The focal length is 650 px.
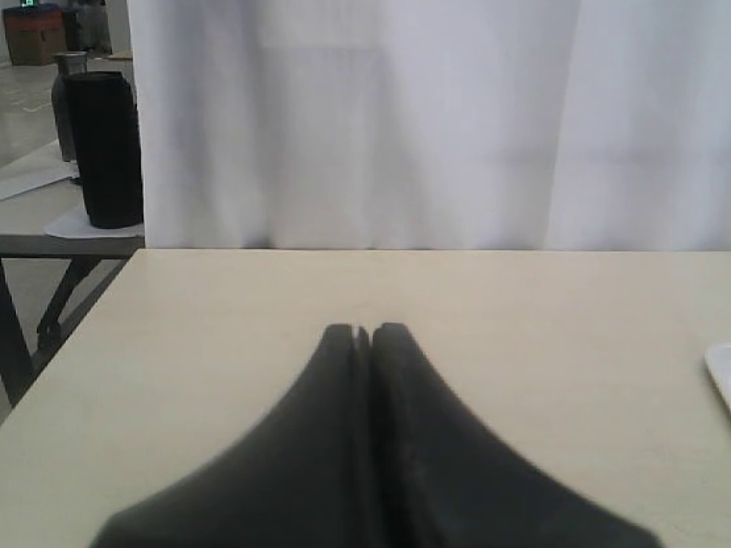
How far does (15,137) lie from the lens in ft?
9.264

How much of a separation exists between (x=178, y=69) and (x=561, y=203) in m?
0.411

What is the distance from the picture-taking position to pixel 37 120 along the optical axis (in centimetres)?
308.5

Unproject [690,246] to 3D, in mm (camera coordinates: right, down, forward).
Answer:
(359, -30, 715)

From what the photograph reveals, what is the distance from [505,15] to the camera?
58.9cm

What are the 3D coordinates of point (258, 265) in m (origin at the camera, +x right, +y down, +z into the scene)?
(-0.111, -0.009, 0.675)

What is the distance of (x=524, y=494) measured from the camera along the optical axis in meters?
0.065

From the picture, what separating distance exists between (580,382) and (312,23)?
15.33 inches

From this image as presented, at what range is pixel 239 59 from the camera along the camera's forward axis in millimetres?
603

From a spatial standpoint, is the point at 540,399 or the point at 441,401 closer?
the point at 441,401

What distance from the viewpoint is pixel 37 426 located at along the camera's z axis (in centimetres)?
45.9

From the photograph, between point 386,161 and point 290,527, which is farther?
point 386,161

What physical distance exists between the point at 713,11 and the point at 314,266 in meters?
0.455

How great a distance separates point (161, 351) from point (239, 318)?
7.4 centimetres

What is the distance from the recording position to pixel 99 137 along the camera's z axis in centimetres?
71.7

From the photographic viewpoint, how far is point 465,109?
631mm

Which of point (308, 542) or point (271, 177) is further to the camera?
point (271, 177)
